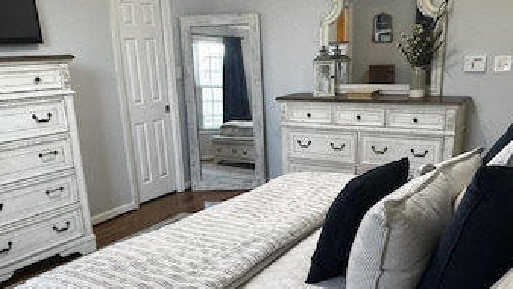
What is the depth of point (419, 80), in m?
3.674
